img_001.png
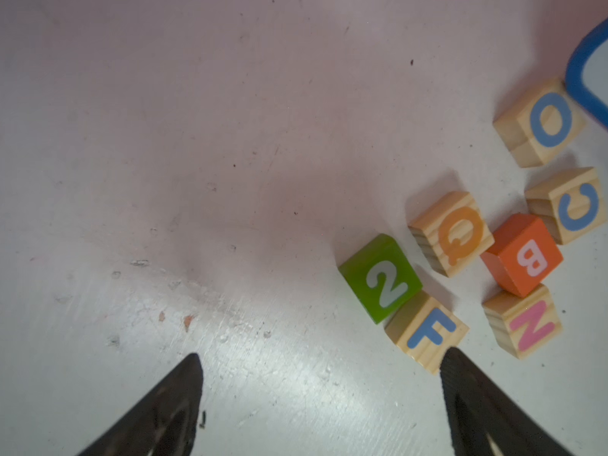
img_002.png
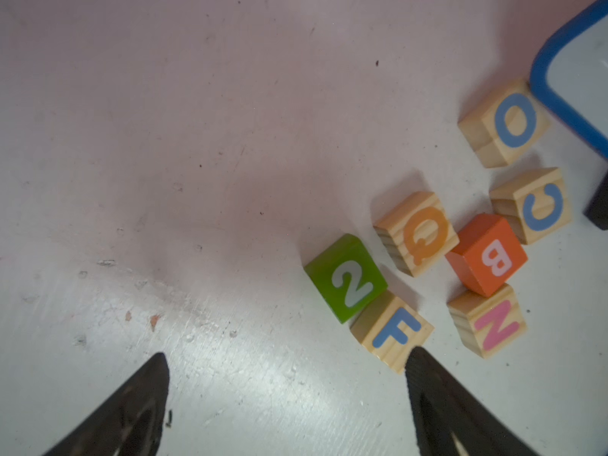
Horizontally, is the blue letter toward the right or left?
right
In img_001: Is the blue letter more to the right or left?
right
